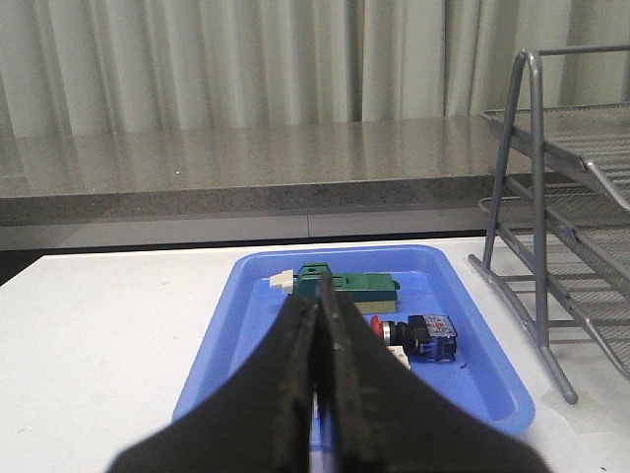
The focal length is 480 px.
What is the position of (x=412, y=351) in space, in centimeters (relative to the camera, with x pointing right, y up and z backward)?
(8.8, -12.4, -44.1)

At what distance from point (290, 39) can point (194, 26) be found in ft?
0.819

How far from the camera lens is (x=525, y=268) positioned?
0.603 metres

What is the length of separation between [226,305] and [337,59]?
84.8 centimetres

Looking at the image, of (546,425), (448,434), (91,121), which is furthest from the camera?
(91,121)

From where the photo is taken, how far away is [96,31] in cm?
121.6

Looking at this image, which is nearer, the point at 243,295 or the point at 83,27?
the point at 243,295

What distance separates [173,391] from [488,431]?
0.414 metres

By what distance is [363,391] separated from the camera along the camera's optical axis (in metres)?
0.072

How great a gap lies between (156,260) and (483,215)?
0.488m

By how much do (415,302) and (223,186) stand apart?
13.14 inches

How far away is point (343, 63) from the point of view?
1.192 m

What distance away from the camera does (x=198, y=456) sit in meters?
0.058

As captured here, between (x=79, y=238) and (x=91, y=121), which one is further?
(x=91, y=121)

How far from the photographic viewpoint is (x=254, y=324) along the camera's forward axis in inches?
20.44

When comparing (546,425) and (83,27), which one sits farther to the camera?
(83,27)

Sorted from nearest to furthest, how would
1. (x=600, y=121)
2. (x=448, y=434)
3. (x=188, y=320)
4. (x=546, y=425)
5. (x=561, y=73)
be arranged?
(x=448, y=434) < (x=546, y=425) < (x=188, y=320) < (x=600, y=121) < (x=561, y=73)

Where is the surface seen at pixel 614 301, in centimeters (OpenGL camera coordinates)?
(31.7, -9.2, -51.7)

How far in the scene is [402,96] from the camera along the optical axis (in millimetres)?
1192

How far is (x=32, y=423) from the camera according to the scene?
15.77 inches

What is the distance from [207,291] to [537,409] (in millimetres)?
388

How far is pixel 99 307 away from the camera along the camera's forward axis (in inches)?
22.97

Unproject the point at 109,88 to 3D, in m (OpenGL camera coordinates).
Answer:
(-0.537, 0.329, -1.266)
